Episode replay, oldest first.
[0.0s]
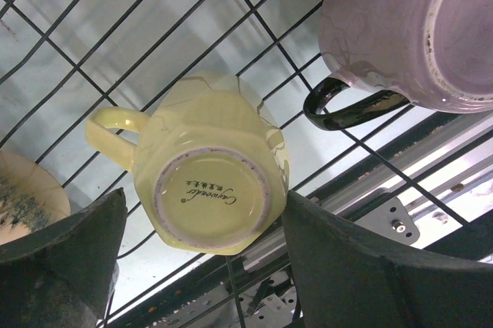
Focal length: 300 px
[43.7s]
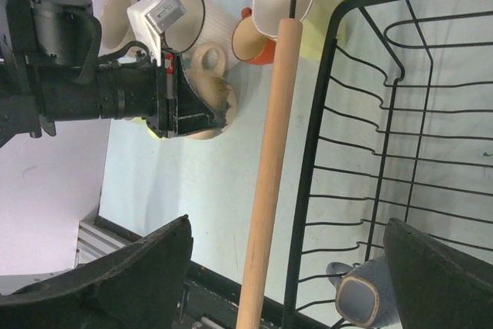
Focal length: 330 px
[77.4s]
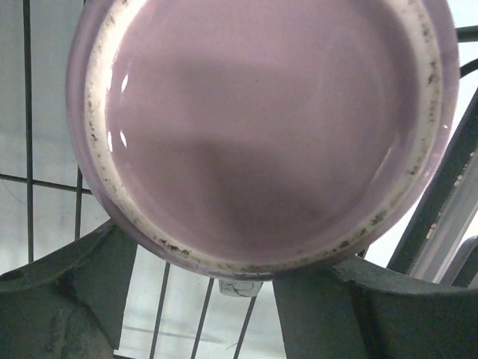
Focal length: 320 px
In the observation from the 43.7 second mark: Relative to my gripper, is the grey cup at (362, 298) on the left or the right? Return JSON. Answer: {"answer": "right"}
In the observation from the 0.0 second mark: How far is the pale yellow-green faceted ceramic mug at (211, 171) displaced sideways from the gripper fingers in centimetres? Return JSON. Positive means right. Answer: {"right_cm": 0.4}
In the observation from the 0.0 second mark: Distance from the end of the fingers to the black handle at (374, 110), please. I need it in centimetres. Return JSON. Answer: {"answer_cm": 9.7}
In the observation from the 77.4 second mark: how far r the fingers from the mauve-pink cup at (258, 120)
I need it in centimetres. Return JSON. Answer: {"answer_cm": 8.1}
